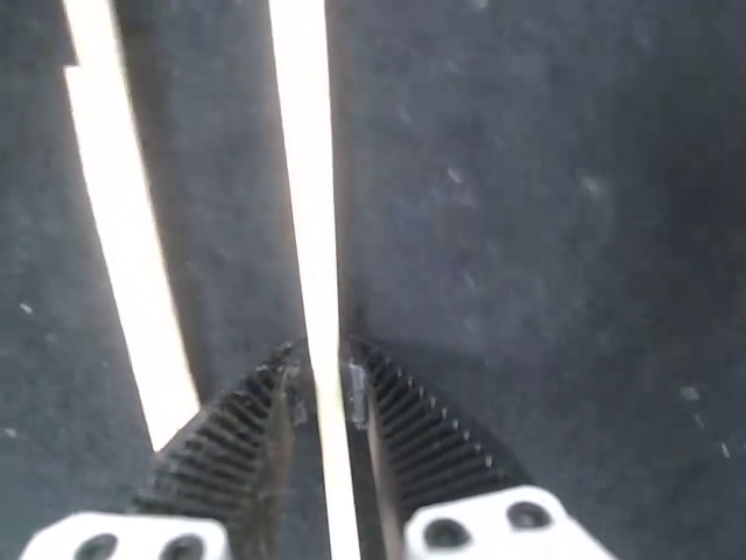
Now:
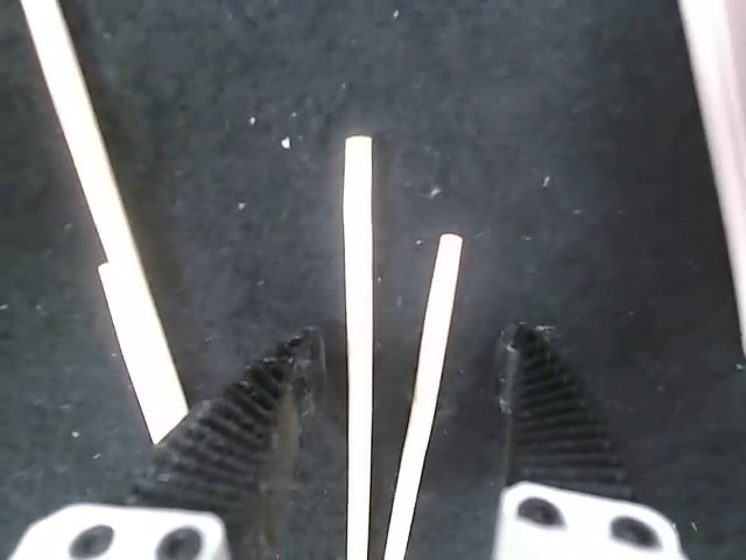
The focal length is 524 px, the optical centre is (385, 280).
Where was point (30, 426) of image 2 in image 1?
out of view
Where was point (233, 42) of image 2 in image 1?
out of view
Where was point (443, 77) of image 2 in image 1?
out of view
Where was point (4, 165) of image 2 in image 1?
out of view
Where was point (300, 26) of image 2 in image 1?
out of view
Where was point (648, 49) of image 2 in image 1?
out of view
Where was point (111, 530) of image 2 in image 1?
on the gripper
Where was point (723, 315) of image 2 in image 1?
out of view
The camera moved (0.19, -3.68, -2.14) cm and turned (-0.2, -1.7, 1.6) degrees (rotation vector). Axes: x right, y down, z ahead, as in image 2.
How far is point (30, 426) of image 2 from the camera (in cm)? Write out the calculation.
Same point in image 1: out of view, so can't triangulate
Depth: about 13.1 cm
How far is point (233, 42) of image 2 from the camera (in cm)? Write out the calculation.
Same point in image 1: out of view, so can't triangulate
Depth: about 9.6 cm
